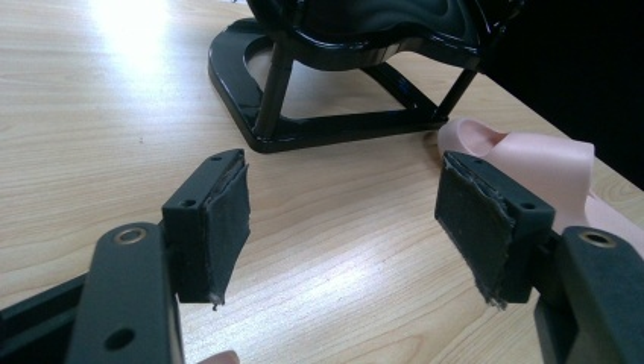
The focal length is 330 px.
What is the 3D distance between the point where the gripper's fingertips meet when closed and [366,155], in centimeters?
22.1

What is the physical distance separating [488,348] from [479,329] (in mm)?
12

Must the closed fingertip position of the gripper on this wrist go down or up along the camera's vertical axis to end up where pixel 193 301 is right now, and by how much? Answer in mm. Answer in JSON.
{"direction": "down", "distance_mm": 34}

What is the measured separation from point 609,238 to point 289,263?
171 millimetres

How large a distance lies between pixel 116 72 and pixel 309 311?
0.873ft

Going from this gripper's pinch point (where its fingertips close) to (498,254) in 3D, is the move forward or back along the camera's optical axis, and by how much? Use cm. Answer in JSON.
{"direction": "back", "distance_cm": 2.7}

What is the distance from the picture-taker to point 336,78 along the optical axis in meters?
0.419

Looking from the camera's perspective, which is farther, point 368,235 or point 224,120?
point 224,120

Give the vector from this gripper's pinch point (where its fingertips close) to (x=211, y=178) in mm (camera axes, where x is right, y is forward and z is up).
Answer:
(-34, -20, -4)

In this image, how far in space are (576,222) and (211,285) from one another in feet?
1.119

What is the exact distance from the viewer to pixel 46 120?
0.760ft

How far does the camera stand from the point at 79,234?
0.606 ft

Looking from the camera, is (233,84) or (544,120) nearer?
(233,84)

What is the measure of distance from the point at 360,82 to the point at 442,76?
199 millimetres

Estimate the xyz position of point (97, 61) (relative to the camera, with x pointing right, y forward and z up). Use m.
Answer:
(-0.201, 0.293, 0.109)

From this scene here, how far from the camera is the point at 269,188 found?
253 millimetres

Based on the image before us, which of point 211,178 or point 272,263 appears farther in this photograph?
point 272,263

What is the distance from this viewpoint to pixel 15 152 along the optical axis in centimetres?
20.7

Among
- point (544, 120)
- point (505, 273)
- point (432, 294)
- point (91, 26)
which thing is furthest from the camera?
point (544, 120)

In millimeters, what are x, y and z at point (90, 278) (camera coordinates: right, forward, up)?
(-43, 60, -18)

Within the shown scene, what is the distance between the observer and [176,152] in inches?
9.82

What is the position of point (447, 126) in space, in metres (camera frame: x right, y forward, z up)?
(0.136, 0.358, 0.061)

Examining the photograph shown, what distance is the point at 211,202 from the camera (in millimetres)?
78

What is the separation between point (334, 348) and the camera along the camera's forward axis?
0.185 meters

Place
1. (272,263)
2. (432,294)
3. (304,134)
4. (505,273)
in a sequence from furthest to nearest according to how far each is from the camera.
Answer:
1. (304,134)
2. (432,294)
3. (272,263)
4. (505,273)

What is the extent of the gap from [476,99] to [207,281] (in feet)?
1.803

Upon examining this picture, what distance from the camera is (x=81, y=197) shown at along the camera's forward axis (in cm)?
20.0
